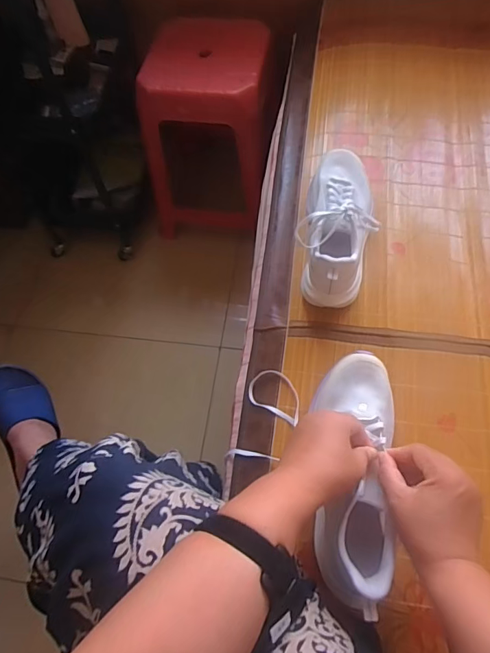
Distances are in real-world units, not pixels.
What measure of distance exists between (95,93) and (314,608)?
1.161m

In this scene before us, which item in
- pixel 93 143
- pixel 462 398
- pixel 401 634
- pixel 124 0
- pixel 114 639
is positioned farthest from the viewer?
pixel 124 0

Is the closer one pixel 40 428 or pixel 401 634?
pixel 401 634

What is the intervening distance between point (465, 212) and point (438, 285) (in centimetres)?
16.7

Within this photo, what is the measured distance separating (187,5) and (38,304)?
3.200 feet

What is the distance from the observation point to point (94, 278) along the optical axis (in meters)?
1.367

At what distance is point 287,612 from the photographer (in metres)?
0.359

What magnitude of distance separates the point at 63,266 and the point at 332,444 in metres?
1.185

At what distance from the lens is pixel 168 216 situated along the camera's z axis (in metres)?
1.330

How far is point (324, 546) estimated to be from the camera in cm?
48.9

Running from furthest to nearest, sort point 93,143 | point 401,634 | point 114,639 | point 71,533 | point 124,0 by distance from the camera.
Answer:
point 124,0
point 93,143
point 401,634
point 71,533
point 114,639

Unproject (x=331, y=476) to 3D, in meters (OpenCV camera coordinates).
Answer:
(0.078, 0.136, 0.396)

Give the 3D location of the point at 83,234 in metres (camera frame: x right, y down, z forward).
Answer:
(-0.509, -0.289, 1.379)

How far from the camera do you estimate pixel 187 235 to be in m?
1.376

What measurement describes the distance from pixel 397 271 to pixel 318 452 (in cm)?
36.7

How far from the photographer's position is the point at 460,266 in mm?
684

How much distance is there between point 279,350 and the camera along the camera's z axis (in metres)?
0.632

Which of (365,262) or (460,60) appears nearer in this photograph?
(365,262)

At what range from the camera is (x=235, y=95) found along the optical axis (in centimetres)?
98.1

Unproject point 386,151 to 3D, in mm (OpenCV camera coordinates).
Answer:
(255, -314, 787)

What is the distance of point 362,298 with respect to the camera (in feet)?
2.155

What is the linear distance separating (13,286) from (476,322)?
1.229 meters

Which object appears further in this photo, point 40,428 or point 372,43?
point 372,43
